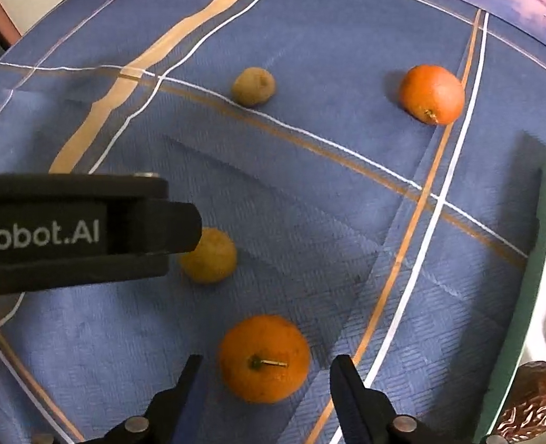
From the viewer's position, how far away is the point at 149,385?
0.130 m

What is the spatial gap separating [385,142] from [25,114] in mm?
318

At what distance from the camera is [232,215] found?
162 mm

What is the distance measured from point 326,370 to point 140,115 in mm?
195

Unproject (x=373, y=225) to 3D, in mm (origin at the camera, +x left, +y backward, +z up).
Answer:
(-49, -153, -1)

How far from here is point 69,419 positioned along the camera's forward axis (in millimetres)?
123

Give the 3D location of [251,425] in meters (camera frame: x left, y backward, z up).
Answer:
(0.009, -0.119, -0.087)

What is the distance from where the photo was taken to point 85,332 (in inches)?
5.69

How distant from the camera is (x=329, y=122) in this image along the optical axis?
18.2cm

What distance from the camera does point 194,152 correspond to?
0.599 ft

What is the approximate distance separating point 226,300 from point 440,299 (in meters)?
0.102

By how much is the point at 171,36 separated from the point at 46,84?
145mm

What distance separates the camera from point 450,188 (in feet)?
0.519

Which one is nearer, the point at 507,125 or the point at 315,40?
the point at 507,125

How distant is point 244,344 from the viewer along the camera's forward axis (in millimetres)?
112

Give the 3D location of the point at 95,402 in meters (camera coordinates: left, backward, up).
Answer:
(0.092, -0.128, -0.088)

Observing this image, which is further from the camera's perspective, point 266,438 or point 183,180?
point 183,180

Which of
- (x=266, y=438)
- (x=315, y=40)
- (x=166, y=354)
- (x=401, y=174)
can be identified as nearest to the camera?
(x=266, y=438)

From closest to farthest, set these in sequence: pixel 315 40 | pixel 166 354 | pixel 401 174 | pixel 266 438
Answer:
1. pixel 266 438
2. pixel 166 354
3. pixel 401 174
4. pixel 315 40

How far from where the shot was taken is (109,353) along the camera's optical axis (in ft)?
0.455

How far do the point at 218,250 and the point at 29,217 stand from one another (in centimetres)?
9.6

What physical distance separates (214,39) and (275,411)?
260mm

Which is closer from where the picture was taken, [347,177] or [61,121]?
[347,177]
